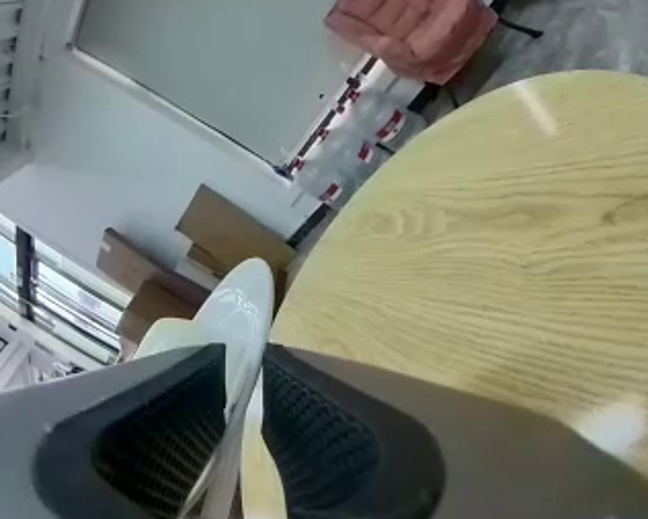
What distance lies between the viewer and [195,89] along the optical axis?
75.77 inches

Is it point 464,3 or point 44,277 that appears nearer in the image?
point 464,3

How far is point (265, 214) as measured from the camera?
2497 millimetres

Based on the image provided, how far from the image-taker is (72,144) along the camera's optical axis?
1.986m

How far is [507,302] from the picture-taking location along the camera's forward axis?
232 millimetres

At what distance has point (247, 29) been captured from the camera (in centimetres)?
165.7

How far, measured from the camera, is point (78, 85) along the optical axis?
166.1cm

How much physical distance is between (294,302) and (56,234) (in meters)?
3.631

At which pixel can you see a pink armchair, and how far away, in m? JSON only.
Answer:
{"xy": [409, 11], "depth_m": 1.388}

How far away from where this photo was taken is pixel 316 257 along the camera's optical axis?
1.777 feet

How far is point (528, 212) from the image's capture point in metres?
0.249

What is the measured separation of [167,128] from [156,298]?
5.018 feet

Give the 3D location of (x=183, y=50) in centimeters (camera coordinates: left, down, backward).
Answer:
(94.0, -147.3, -171.5)

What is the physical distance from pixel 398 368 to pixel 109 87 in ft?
8.389

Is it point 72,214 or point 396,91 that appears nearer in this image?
point 396,91

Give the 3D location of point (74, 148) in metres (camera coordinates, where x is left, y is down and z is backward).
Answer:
(2.136, -0.912, -2.011)

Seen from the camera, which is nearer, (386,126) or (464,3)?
(464,3)

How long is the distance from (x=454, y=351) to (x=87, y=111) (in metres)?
2.788
